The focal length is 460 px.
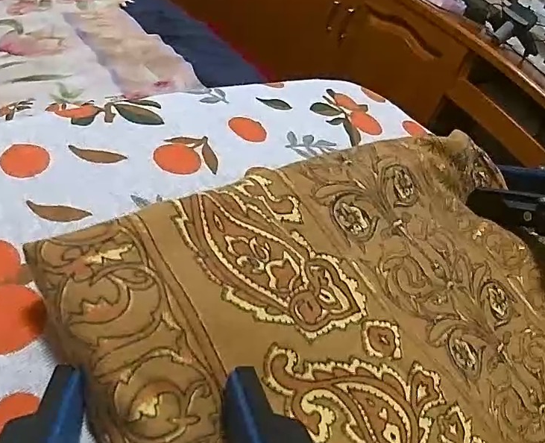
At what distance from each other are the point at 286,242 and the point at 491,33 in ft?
4.116

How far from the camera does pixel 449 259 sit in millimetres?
204

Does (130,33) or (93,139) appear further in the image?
(130,33)

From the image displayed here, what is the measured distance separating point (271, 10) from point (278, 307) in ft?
4.968

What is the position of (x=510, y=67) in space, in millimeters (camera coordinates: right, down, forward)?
(620, -385, 1001)

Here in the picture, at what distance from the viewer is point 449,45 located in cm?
108.4

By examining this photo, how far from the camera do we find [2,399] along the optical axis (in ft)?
0.352

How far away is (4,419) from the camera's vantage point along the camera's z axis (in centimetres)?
10.4

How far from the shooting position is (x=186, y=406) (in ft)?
0.363

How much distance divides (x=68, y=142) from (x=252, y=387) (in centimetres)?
14.1

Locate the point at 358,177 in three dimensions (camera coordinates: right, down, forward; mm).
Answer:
(40, -20, 209)

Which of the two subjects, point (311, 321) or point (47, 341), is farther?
point (311, 321)

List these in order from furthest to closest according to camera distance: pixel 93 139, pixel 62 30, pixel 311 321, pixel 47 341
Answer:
pixel 62 30 > pixel 93 139 > pixel 311 321 > pixel 47 341

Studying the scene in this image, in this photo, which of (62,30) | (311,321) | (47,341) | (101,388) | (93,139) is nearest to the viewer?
(101,388)

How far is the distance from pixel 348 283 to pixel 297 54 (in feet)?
4.606

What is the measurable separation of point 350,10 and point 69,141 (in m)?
1.264

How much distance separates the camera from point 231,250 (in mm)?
149

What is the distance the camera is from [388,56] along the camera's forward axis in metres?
1.220

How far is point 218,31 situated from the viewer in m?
1.690

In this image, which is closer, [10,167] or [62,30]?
[10,167]

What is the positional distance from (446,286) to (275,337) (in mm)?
95

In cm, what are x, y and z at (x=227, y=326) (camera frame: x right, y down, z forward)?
(-1.2, 3.0, 13.0)

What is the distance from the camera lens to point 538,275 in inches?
8.80
